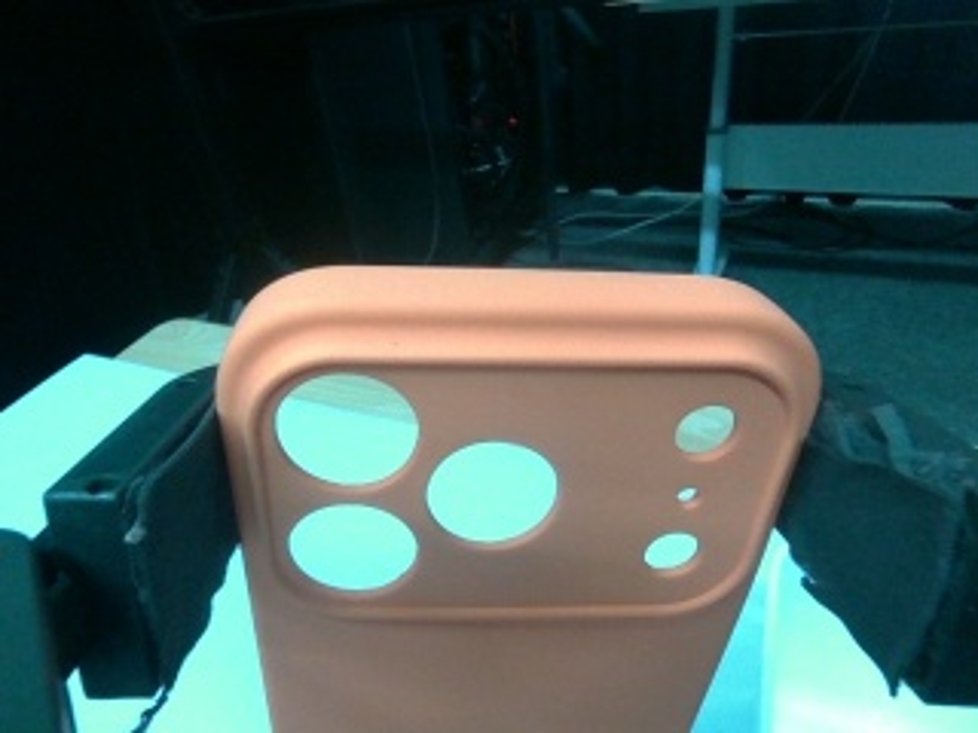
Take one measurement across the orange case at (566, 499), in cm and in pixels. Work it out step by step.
Physical size ≈ 6.9 cm
Opposite edges: (236, 499), (777, 499)
Size in pixels = 777 - 236 = 541 px
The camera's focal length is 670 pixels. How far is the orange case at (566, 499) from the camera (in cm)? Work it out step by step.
Distance from the camera = focal length · physical size / size in pixels = 670 · 6.9 / 541 = 8.5 cm
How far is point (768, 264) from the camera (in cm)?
171.3
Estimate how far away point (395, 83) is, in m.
1.353
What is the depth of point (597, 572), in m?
0.089
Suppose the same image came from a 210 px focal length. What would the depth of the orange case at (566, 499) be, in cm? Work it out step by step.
Distance from the camera = focal length · physical size / size in pixels = 210 · 6.9 / 541 = 2.7 cm
